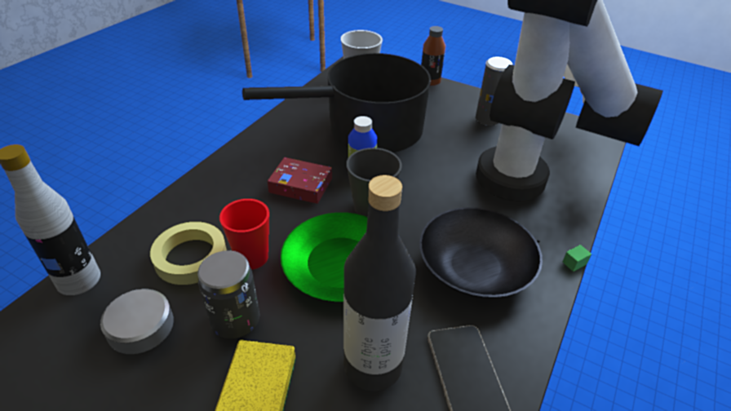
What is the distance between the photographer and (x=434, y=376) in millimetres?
660

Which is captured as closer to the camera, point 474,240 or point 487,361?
point 487,361

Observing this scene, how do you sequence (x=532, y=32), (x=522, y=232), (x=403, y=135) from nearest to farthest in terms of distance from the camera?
(x=532, y=32) < (x=522, y=232) < (x=403, y=135)

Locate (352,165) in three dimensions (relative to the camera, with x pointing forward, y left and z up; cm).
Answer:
(85.2, 2.2, 6.6)

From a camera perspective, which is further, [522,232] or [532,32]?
[522,232]

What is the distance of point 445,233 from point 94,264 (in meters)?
0.527

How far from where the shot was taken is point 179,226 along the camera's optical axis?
0.814 meters

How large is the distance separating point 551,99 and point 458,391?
45.5cm

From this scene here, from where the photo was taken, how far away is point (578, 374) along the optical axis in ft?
4.759

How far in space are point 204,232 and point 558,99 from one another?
585 millimetres

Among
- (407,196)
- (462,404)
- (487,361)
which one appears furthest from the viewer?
(407,196)

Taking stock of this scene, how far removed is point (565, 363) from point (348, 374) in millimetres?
1046

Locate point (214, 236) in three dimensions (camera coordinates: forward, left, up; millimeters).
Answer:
(800, 234, -47)

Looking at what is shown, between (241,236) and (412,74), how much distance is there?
54.3cm

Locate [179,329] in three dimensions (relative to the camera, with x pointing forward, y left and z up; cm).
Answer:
(70.1, 25.2, -16.9)

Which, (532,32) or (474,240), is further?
(474,240)

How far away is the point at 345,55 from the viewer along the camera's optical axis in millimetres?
1143

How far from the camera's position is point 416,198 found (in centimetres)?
91.4

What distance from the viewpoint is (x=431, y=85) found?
1.213m

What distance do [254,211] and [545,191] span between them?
520 mm

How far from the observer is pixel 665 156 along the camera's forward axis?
7.329 ft

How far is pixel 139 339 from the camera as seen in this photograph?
652 mm

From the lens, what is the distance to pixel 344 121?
98.7cm
